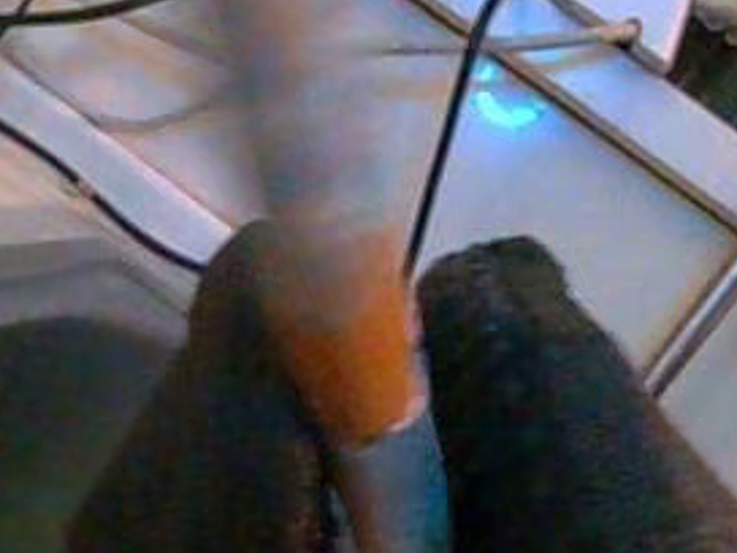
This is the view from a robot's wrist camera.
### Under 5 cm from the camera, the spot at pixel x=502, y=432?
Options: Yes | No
No

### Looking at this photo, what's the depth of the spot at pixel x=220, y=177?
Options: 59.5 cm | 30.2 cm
59.5 cm

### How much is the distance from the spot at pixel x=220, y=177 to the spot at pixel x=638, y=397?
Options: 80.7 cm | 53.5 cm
53.5 cm

